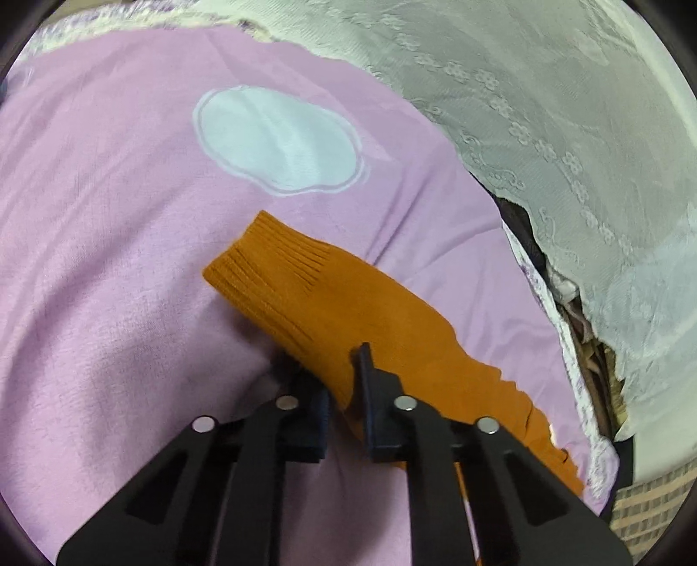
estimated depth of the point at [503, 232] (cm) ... 37.1
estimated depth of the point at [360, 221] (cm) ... 17.0
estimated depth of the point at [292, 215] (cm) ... 14.5
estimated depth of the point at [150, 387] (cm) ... 7.5
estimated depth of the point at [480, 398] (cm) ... 16.7
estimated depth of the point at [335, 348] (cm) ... 10.5
